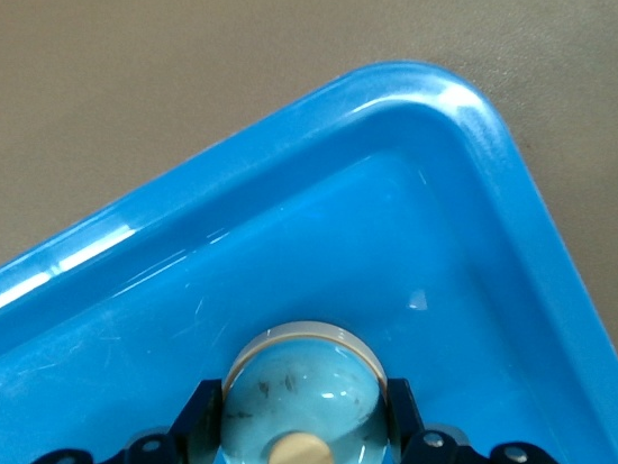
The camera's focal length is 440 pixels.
So how far is the bell at pixel (302, 402) from the point at (479, 416), in m? Tell me briefly.
Answer: About 0.078 metres.
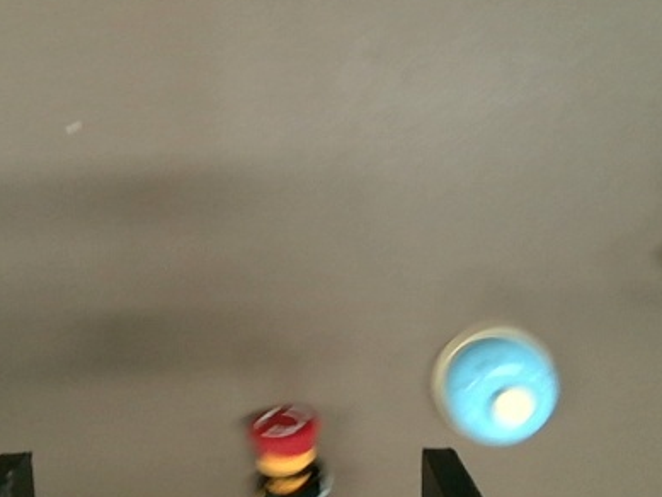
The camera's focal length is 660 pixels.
So how far is the red-and-yellow button at pixel (288, 485) from the point at (51, 145), in m? Tell me briefly.
Answer: About 0.232 metres.
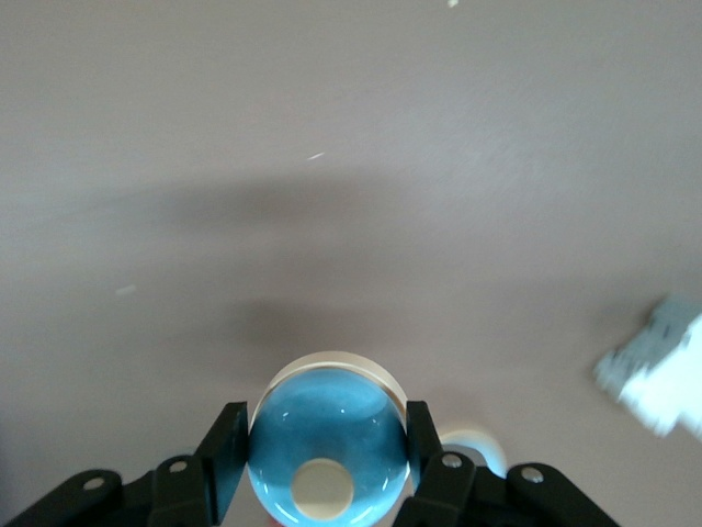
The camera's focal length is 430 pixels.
So how far is the blue bell at pixel (327, 448) from the point at (58, 343), in m? Tell me briefly.
Answer: About 0.278 metres.
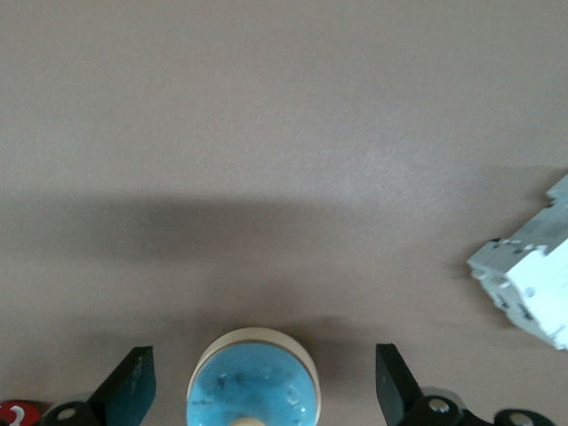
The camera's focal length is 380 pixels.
So how far is the white switch block at pixel (547, 276) from the point at (301, 364), in m? Tell me briefly.
Answer: About 0.111 metres.
